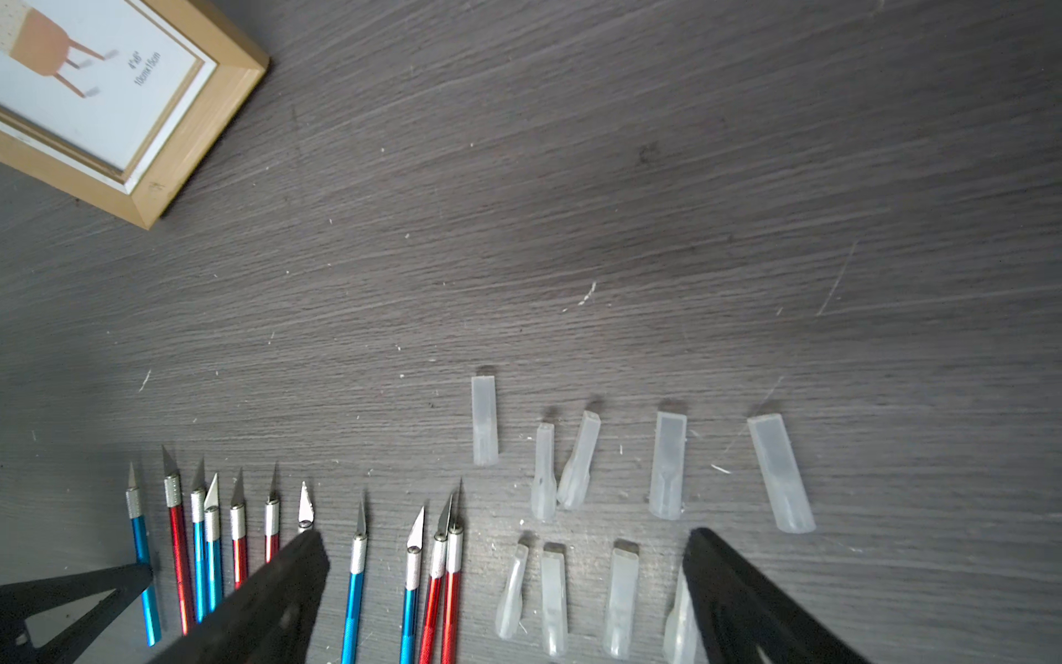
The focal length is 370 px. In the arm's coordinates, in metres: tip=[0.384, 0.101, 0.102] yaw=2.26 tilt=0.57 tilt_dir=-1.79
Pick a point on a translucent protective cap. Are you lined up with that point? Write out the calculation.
Translucent protective cap: pixel (669, 452)
Going straight down, the gripper lands at: (579, 450)
Offset right in the image ≈ 0.038 m
Offset up in the image ≈ 0.002 m
Image right, in the arm's axes = (cos(yaw), sin(yaw)) = (cos(2.26), sin(2.26)) = (-0.636, 0.772)
Image up, in the arm's axes = (-sin(yaw), cos(yaw)) = (-0.772, -0.636)
Move = offset right × image right + offset up × image up = 0.038 × (-0.636, 0.772) + 0.002 × (-0.772, -0.636) = (-0.026, 0.028) m
Goal = tip + move = (0.384, 0.101) + (-0.026, 0.028) = (0.358, 0.129) m
Distance to move = √((-0.026)² + 0.028²) = 0.038 m
Lined up (within 0.02 m)? 0.038 ≥ 0.02, so no
